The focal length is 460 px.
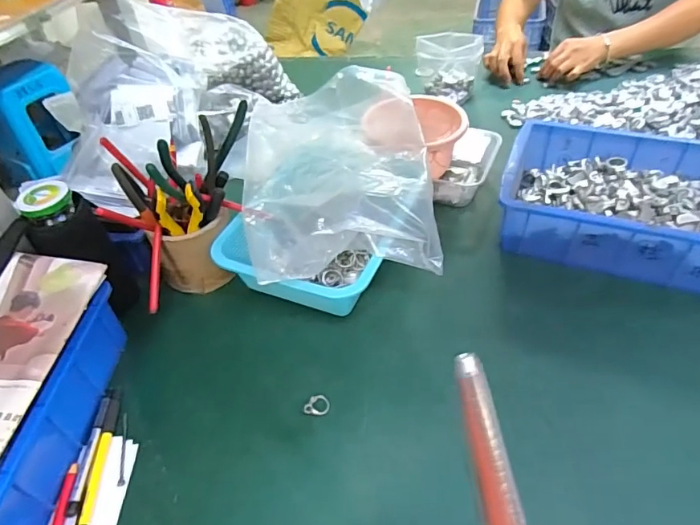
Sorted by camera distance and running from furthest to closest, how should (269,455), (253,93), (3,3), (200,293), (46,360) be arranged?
(3,3) > (253,93) > (200,293) > (269,455) > (46,360)

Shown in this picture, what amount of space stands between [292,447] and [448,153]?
448 millimetres

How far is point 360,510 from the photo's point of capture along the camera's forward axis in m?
0.387

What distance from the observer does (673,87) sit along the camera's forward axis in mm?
759

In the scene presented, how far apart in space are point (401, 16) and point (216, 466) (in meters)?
2.748

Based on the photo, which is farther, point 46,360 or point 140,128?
point 140,128

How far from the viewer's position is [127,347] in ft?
1.726

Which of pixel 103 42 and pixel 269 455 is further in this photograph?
pixel 103 42

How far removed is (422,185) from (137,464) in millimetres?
389

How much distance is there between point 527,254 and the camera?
1.912ft

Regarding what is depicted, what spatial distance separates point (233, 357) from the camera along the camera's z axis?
1.685ft

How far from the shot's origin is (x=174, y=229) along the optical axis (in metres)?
0.515

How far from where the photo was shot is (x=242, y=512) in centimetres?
39.3

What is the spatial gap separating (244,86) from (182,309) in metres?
0.462

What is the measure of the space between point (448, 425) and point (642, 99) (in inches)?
25.78

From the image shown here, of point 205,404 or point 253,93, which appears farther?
point 253,93

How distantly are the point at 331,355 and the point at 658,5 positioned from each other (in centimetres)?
101.5

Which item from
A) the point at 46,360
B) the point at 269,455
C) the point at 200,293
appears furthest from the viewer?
the point at 200,293

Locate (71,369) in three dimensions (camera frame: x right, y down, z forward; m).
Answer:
(-0.254, 0.098, 0.424)

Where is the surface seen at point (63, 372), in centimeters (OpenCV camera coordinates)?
(-25.4, 9.7, 41.0)

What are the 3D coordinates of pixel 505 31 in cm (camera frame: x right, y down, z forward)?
(31.7, -47.2, 94.8)

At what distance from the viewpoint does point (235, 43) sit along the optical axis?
0.875 meters

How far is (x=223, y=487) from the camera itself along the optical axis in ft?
1.346
